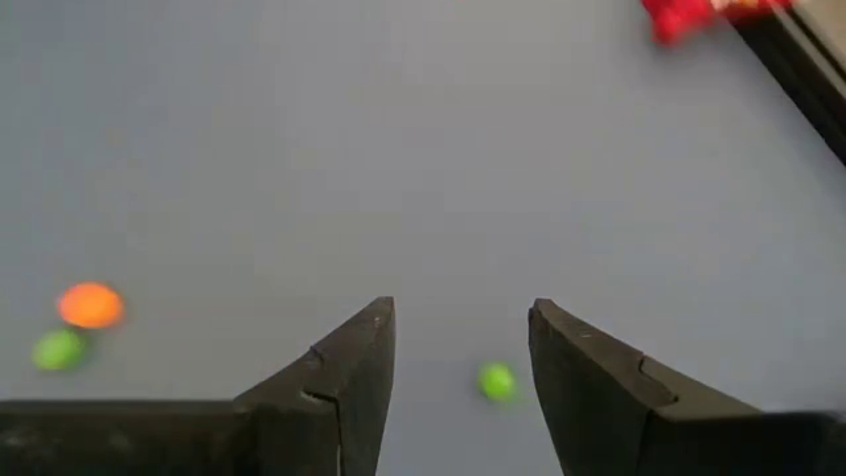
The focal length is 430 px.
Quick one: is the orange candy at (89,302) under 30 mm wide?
yes
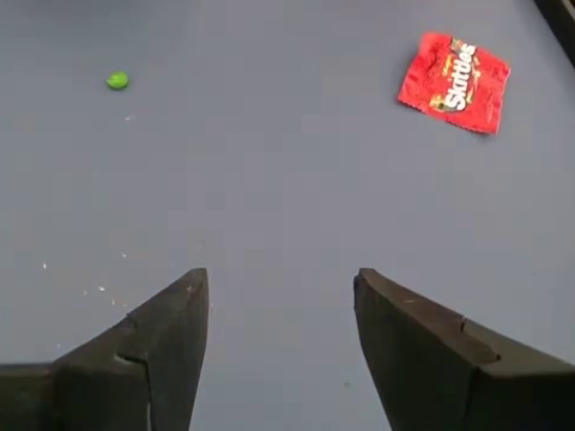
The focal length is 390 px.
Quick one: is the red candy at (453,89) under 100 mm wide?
yes
